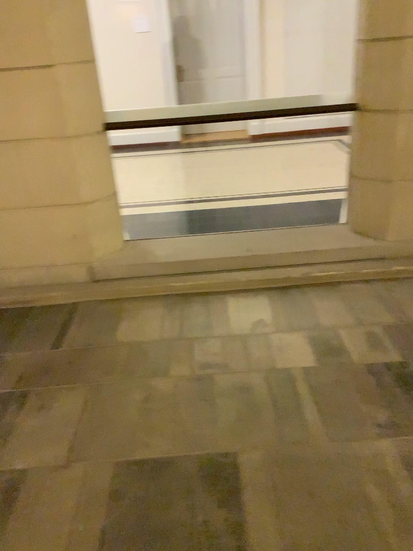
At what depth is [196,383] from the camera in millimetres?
2143

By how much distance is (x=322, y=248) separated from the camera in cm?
308

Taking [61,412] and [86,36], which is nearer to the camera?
[61,412]

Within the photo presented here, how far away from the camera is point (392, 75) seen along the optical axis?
2.69m

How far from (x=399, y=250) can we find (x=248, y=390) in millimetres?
1494

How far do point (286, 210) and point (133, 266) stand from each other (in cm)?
167

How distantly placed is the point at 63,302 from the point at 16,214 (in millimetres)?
630

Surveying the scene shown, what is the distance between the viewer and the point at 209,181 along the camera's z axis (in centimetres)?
476

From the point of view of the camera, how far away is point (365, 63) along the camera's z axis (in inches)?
108

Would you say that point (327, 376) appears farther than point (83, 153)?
No

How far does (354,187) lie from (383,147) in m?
0.34

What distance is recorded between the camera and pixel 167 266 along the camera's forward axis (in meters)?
3.08

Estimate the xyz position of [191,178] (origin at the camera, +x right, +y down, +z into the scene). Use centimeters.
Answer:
(-15, -98, 485)

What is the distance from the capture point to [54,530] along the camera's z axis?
5.06 ft

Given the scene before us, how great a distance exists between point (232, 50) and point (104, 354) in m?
1.94

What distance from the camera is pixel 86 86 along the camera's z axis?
2720 millimetres

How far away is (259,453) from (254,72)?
2220 mm

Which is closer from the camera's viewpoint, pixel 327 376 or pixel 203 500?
pixel 203 500

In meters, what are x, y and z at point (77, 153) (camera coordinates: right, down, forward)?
(-0.77, -0.72, 2.84)

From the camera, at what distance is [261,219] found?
4.09 m

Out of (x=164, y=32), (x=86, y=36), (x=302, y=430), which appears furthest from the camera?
(x=164, y=32)

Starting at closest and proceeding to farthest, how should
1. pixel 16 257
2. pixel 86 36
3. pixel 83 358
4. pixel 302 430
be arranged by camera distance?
pixel 302 430 → pixel 83 358 → pixel 86 36 → pixel 16 257

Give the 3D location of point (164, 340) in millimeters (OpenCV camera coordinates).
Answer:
(-213, 336, 2470)
